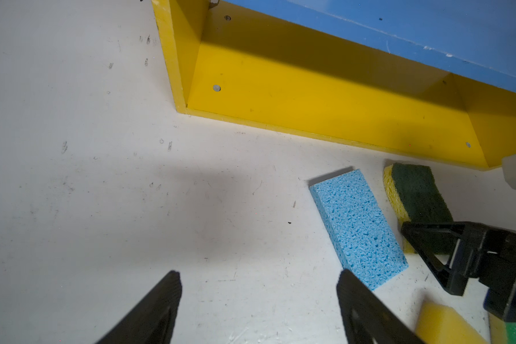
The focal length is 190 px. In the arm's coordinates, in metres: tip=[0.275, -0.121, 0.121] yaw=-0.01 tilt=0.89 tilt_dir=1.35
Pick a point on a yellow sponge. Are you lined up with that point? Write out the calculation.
Yellow sponge: at (441, 327)
Going straight down, the gripper lands at: (230, 265)
Offset right in the picture ≈ 0.219 m
Offset up in the picture ≈ -0.056 m
Picture right, in the arm's axes = (cos(yaw), sin(yaw)) = (cos(-0.01), sin(-0.01)) = (1.000, -0.010)
Picture up, in the arm's axes = (-sin(yaw), cos(yaw)) = (0.010, 1.000)
Move = offset right × picture right + offset up × picture up = 0.219 × (1.000, -0.010) + (-0.056) × (0.010, 1.000) = (0.218, -0.058) m
Target = tip + move = (0.275, -0.121) + (0.218, -0.058) = (0.493, -0.179) m
Length of the move = √(0.218² + (-0.058)²) = 0.226 m
Lined up (within 0.02 m)? 0.226 ≥ 0.02, so no
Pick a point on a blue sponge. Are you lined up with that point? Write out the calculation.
Blue sponge: at (369, 251)
Going straight down, the gripper lands at: (230, 265)
Offset right in the picture ≈ 0.156 m
Offset up in the picture ≈ 0.013 m
Picture right, in the arm's axes = (cos(yaw), sin(yaw)) = (cos(-0.01), sin(-0.01)) = (1.000, -0.010)
Picture up, in the arm's axes = (-sin(yaw), cos(yaw)) = (0.010, 1.000)
Move = offset right × picture right + offset up × picture up = 0.156 × (1.000, -0.010) + 0.013 × (0.010, 1.000) = (0.156, 0.011) m
Target = tip + move = (0.275, -0.121) + (0.156, 0.011) = (0.431, -0.110) m
Length of the move = √(0.156² + 0.011²) = 0.156 m
Lined up (within 0.02 m)? 0.156 ≥ 0.02, so no
